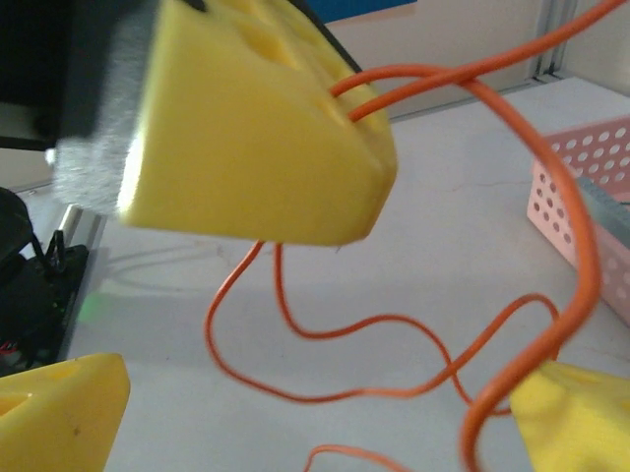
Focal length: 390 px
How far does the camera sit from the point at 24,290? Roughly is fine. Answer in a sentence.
Measured from the camera, the point at 24,290 is 329 mm away.
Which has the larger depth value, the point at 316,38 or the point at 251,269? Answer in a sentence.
Out of the point at 316,38 and the point at 251,269, the one further from the camera is the point at 251,269.
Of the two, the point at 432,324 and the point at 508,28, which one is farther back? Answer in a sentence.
Given the point at 432,324 and the point at 508,28, the farther one from the lens is the point at 508,28.
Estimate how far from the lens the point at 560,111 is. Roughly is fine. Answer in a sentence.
In camera coordinates, the point at 560,111 has a depth of 510 mm.
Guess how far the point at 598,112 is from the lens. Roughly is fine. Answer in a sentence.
Measured from the camera, the point at 598,112 is 493 mm away.
